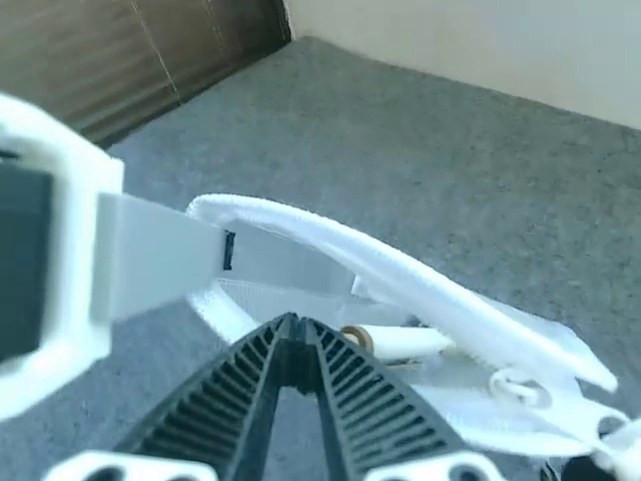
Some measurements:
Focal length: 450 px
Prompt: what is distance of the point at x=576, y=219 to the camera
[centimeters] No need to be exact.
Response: 32

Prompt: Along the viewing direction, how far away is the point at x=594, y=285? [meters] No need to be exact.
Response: 0.29

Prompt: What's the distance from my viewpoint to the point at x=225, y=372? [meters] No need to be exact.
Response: 0.10

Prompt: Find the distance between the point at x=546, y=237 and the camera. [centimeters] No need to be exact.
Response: 32

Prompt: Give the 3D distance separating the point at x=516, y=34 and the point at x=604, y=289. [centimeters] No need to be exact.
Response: 27

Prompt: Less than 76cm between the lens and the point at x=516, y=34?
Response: yes

